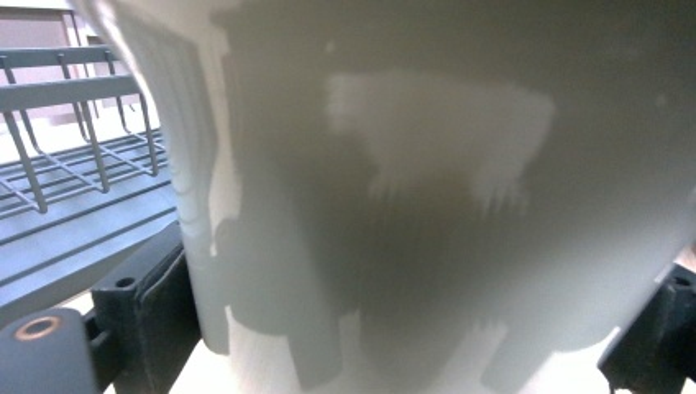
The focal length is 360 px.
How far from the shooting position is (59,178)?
0.692 feet

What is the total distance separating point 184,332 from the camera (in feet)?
0.24

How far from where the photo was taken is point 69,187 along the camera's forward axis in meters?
0.21

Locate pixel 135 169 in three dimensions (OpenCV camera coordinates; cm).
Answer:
(-13.8, -1.7, 23.2)

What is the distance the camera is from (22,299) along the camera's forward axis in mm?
157

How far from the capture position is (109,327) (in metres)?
0.06

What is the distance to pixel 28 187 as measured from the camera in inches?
7.41

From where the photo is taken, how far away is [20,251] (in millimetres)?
170

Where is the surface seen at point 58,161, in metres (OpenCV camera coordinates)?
(-0.176, -0.021, 0.215)

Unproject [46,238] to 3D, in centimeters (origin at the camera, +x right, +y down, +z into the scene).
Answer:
(-15.2, 2.2, 17.9)

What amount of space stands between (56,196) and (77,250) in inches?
1.65

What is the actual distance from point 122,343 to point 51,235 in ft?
0.53

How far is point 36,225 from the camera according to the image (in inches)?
7.19

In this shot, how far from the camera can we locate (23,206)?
188 millimetres

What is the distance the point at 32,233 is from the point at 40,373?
0.567ft
